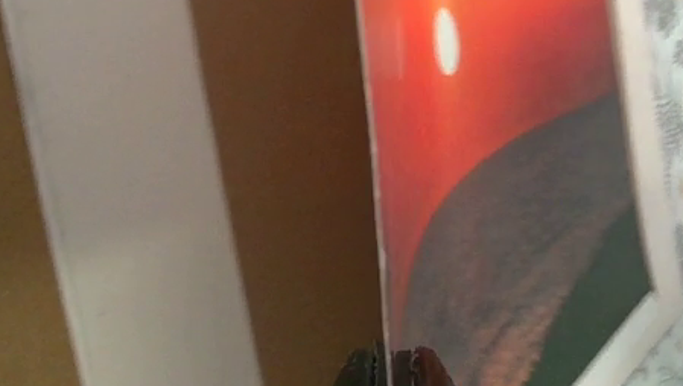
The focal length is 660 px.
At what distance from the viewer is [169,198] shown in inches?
7.28

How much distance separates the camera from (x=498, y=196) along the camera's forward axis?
28.5 centimetres

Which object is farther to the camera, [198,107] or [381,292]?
[381,292]

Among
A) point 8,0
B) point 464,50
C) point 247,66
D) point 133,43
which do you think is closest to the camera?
point 8,0

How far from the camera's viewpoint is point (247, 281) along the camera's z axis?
203 mm

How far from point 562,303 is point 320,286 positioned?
0.527 feet

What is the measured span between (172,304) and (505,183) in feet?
0.533

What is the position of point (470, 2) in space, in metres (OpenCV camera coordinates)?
(0.056, -0.082, 0.276)

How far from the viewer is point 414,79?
24.9cm

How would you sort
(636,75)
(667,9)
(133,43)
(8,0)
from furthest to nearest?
(667,9), (636,75), (133,43), (8,0)

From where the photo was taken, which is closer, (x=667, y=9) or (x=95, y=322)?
(x=95, y=322)

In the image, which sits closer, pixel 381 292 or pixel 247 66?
pixel 247 66

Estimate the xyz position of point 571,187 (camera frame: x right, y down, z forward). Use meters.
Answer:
(0.121, -0.003, 0.341)

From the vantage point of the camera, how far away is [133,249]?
178 mm

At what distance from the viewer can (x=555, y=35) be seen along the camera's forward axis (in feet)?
1.103

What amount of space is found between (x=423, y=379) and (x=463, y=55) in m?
0.212

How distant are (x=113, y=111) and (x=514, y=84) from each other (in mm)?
193

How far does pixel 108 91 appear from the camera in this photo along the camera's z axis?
173 millimetres

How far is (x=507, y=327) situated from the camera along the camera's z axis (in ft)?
0.941

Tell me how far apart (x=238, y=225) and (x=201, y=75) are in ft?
0.150

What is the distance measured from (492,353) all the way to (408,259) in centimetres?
7.0

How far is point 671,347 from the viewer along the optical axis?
0.449 meters

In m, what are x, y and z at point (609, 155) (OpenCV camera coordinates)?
(0.160, -0.022, 0.382)
